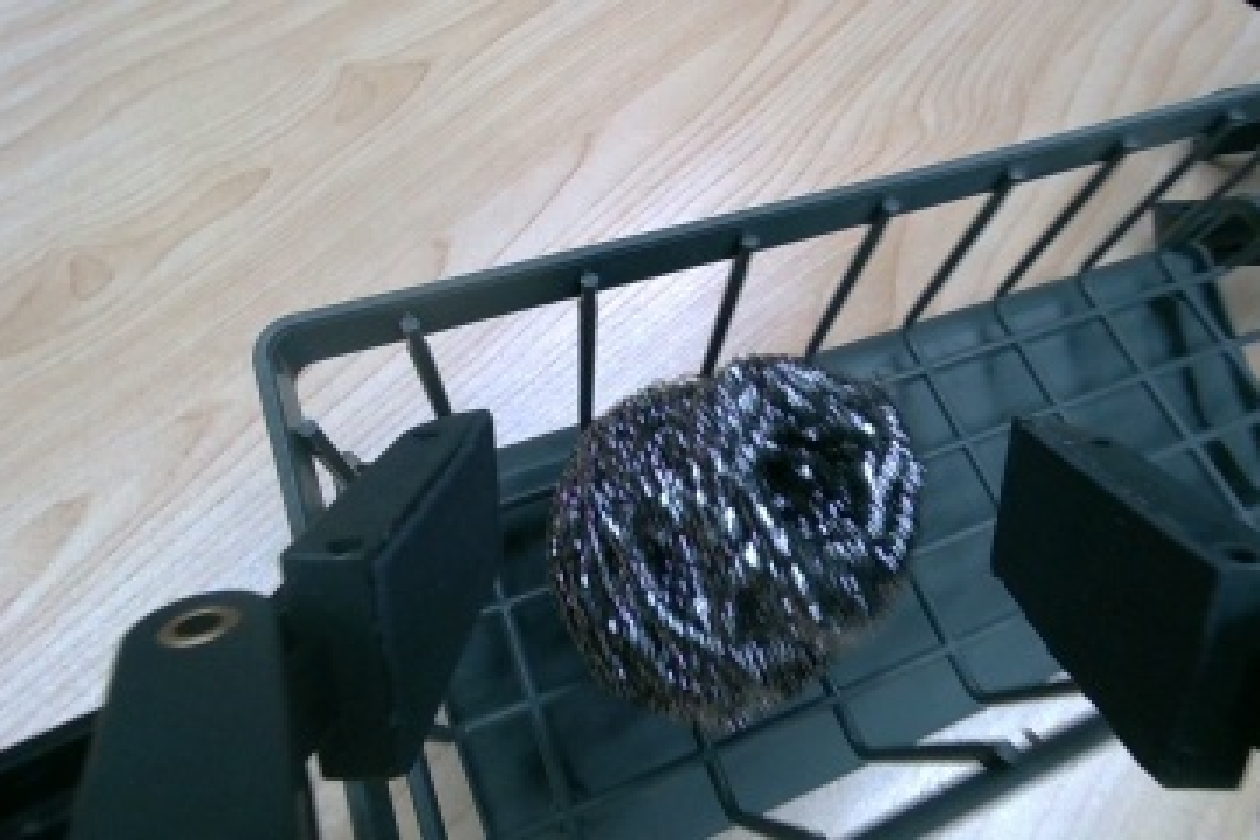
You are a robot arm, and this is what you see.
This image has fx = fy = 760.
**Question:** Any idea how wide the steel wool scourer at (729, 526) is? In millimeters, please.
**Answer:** 58 mm

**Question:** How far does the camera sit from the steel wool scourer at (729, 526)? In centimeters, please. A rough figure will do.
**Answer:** 10 cm

